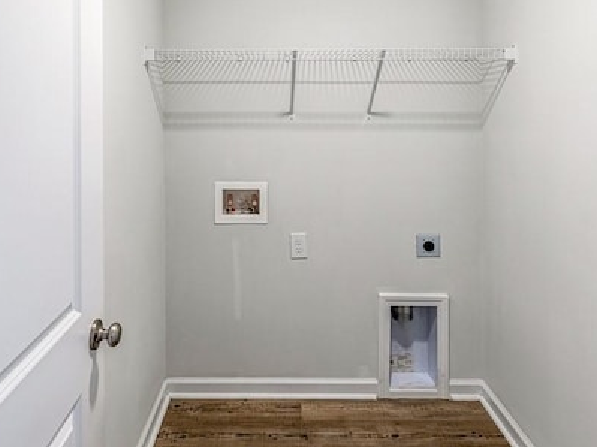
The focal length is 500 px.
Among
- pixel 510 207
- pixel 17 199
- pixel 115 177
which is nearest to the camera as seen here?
pixel 17 199

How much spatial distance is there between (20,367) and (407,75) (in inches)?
87.1

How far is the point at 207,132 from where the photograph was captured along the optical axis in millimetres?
2457

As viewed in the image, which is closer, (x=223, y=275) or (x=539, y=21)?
(x=539, y=21)

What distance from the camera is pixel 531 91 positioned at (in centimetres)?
201

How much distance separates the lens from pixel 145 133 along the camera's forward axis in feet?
6.87

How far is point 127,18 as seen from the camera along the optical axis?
1823 mm

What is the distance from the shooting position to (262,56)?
239 cm

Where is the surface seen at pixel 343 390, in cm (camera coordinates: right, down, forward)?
(22, 85, 257)

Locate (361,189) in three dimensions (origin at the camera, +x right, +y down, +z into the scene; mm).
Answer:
(310, -171, 2513)

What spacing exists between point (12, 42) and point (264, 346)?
6.87ft

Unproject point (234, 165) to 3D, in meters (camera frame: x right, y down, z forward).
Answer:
(-0.32, -0.29, 2.48)

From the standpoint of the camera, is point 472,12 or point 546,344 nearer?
point 546,344

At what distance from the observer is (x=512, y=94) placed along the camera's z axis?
2.17 metres

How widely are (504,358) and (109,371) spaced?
1.71 meters

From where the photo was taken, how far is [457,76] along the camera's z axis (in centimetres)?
249

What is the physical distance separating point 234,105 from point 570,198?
4.97 ft

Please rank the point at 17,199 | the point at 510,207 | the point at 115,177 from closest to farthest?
the point at 17,199
the point at 115,177
the point at 510,207

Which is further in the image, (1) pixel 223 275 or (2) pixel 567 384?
(1) pixel 223 275

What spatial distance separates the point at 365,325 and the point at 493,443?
0.75 metres

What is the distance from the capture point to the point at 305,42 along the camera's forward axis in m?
2.44

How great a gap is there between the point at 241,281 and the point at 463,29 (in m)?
1.65

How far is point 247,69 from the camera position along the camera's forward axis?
8.01 ft
